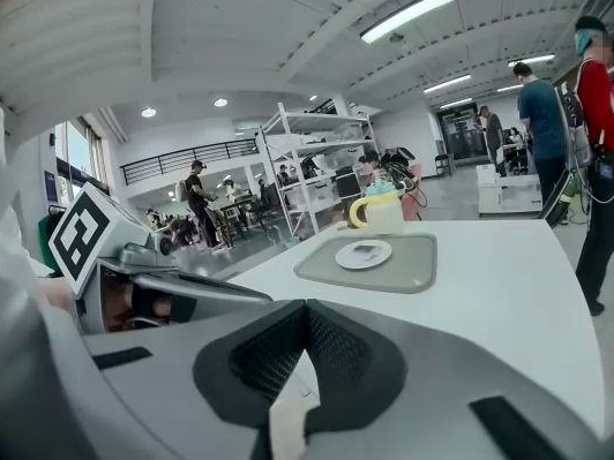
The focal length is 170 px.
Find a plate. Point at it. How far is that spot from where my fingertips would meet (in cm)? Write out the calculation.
Where the fingertips would meet: pixel (297, 295), depth: about 10.7 cm
Plate: pixel (362, 256), depth: about 43.1 cm
Forward = object depth - fingertip depth = 43.1 - 10.7 = 32.4 cm
Right of the fingertips: about 14.7 cm
Down from the fingertips: about 5.7 cm
Total distance = sqrt(forward^2 + right^2 + down^2) = sqrt(32.4^2 + 14.7^2 + 5.7^2) = 36.0 cm
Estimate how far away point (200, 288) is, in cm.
11.1
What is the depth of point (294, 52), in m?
2.02
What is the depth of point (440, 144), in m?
4.30
